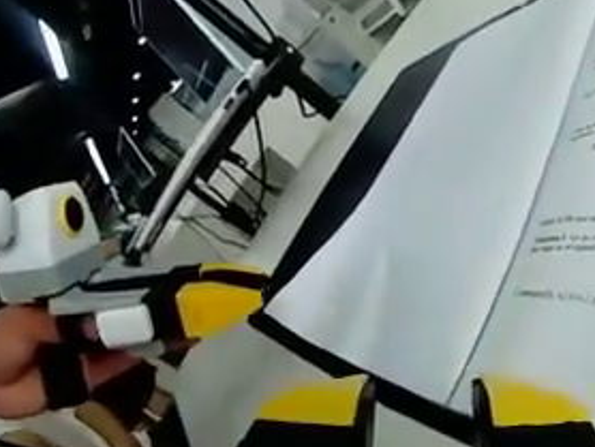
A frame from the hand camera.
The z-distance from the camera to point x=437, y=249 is 0.202 metres.
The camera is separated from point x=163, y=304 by 0.246 metres.
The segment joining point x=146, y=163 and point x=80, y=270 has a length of 1.219 metres.
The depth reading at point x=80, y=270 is 0.275 metres.
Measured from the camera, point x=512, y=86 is 0.234 metres away.
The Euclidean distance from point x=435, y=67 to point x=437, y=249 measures 0.255 metres.
